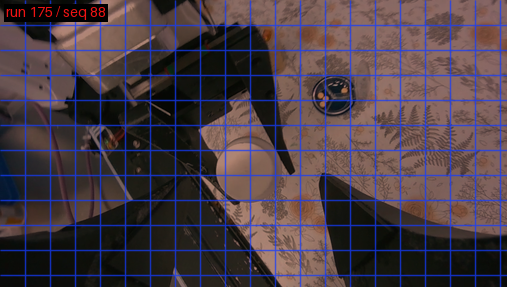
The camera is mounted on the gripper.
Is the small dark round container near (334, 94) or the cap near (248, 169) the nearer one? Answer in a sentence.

Between the cap near (248, 169) and the small dark round container near (334, 94), the nearer to the camera turns out to be the cap.

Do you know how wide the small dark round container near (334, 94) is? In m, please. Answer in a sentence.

From the image, the width of the small dark round container near (334, 94) is estimated at 0.072 m.

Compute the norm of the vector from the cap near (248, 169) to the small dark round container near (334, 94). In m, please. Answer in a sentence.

The 3D distance between the cap near (248, 169) and the small dark round container near (334, 94) comes to 0.326 m.

